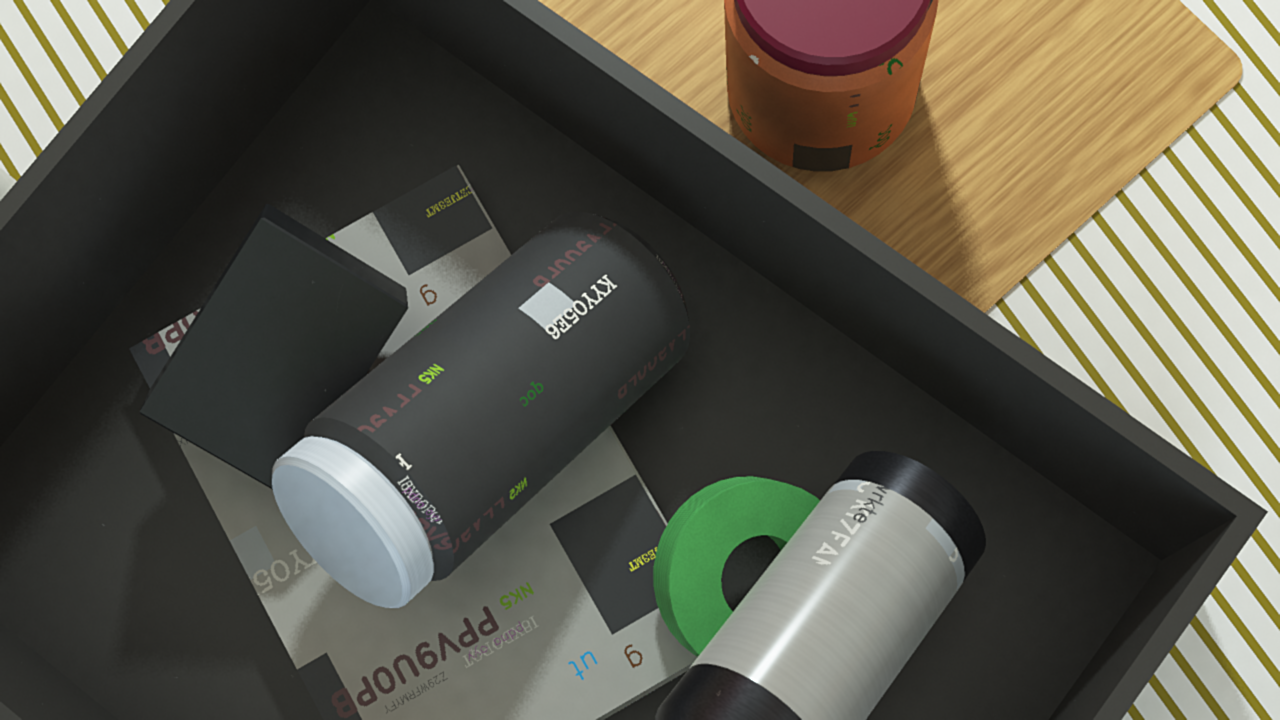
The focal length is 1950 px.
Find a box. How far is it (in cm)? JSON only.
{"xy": [274, 345], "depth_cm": 69.2}
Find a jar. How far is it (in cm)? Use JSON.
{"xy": [482, 408], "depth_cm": 65.8}
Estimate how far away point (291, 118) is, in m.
0.793
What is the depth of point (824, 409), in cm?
75.4
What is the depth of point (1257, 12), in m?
0.785
